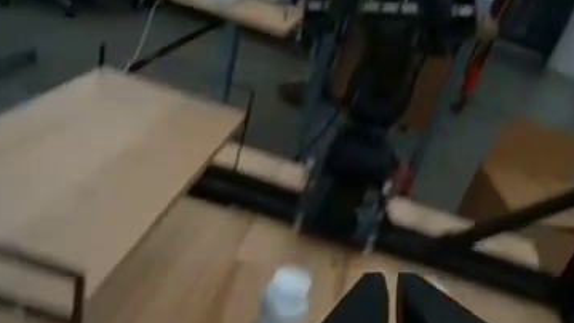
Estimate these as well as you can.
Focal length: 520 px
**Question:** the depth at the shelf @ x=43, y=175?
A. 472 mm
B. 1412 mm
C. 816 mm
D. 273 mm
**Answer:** A

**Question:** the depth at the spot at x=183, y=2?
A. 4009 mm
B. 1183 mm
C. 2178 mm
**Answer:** C

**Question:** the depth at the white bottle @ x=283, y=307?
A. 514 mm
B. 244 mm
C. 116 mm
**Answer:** A

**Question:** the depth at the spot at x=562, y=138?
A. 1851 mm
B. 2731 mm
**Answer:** B

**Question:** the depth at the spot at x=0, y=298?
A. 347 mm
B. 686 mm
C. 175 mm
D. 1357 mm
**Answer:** A

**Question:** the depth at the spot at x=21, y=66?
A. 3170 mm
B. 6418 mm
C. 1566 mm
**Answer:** A

